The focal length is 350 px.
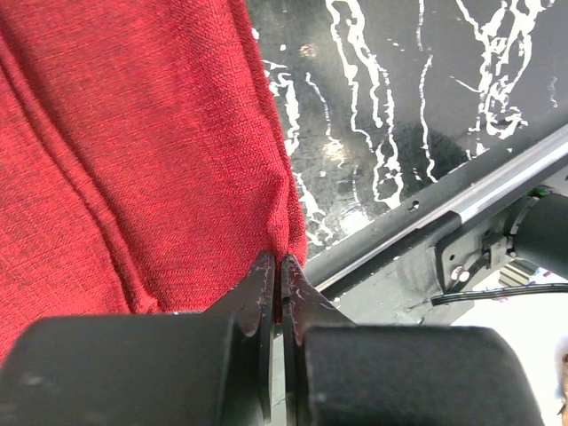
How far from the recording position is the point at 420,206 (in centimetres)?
27.7

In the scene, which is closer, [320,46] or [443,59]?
[320,46]

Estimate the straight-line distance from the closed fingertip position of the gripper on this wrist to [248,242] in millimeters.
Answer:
25

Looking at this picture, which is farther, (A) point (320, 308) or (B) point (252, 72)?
(B) point (252, 72)

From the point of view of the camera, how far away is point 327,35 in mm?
180

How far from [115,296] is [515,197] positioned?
308 millimetres

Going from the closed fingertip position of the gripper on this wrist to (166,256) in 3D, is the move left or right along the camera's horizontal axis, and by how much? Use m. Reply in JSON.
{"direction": "left", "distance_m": 0.057}

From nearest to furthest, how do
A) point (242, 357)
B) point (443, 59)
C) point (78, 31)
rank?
point (242, 357) < point (78, 31) < point (443, 59)

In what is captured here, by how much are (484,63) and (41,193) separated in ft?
0.88

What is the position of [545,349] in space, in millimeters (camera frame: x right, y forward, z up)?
(361, 476, -185)

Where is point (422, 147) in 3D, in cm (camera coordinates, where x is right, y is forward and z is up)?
(9.5, 23.8, 4.7)

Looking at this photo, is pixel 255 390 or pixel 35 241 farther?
pixel 35 241

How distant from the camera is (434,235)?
0.910 ft

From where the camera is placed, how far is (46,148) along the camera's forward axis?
0.14m

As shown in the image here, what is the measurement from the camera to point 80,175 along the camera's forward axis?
0.482ft

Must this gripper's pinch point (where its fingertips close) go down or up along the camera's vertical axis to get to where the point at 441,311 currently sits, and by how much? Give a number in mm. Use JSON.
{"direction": "down", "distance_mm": 69}

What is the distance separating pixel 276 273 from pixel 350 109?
123mm

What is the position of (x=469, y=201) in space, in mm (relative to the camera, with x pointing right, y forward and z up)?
(156, 290, 13)

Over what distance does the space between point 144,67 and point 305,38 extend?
8.3 cm

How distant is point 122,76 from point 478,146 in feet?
0.81

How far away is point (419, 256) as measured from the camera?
27.9 cm

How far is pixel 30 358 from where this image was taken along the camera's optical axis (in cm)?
3.2

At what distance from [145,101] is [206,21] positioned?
0.04 meters

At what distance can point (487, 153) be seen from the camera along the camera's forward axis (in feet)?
0.91

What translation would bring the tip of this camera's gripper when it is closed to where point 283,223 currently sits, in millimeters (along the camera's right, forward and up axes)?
(1, 3, 16)

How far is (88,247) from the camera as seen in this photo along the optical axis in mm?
154

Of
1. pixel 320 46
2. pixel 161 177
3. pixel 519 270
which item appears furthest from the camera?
pixel 519 270
